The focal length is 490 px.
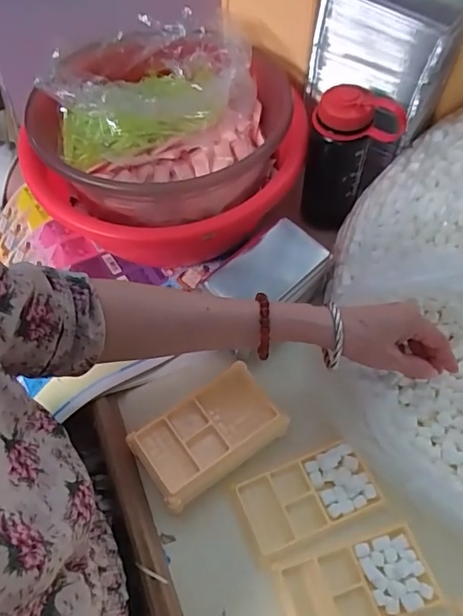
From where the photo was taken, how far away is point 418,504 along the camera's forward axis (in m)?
0.44

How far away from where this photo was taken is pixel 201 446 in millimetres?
471

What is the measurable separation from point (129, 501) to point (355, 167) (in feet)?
1.40

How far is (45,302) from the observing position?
358mm

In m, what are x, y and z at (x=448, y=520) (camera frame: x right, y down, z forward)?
(0.190, 0.188, 0.428)

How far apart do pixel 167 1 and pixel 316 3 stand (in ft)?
0.54

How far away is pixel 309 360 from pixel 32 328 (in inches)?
12.20

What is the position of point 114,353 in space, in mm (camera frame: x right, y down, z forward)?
(-105, 42, 433)

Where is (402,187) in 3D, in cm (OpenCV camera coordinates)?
(18.2, -12.7, 54.1)

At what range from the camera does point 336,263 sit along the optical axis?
1.759 ft

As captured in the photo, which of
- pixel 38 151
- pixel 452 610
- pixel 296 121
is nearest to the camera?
pixel 452 610

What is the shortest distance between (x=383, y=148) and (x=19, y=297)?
0.47 metres

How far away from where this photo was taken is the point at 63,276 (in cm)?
39.0

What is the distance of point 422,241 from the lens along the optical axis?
1.699ft

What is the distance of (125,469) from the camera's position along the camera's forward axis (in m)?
0.48

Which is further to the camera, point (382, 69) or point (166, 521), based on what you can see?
point (382, 69)

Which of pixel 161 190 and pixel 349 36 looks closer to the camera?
pixel 161 190

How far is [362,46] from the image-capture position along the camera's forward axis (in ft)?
1.79

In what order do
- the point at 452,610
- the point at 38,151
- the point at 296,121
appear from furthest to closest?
the point at 296,121 > the point at 38,151 > the point at 452,610

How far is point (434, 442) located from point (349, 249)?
0.697ft

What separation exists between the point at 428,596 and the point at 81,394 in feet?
1.24

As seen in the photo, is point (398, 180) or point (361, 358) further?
point (398, 180)

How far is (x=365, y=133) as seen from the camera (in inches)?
20.51
